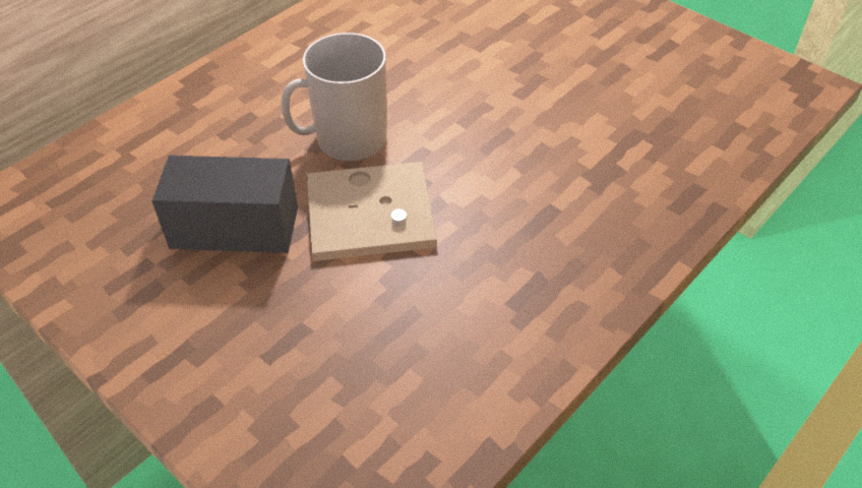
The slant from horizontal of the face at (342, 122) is 88°.
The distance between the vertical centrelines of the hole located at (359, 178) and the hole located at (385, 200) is 4.8 centimeters.
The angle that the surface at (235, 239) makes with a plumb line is 0°.
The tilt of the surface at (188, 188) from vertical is 90°.
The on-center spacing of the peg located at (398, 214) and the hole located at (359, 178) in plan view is 8.4 centimeters.
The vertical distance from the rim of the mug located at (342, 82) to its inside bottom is 12.0 centimeters.
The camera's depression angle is 49°.
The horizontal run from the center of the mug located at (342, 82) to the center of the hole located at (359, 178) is 9.1 centimeters.
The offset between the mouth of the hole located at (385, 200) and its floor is 0.7 centimeters.
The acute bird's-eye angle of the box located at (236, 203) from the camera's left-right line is 3°.
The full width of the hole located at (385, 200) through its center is 1.5 centimeters.
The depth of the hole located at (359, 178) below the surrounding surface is 0.6 centimeters.
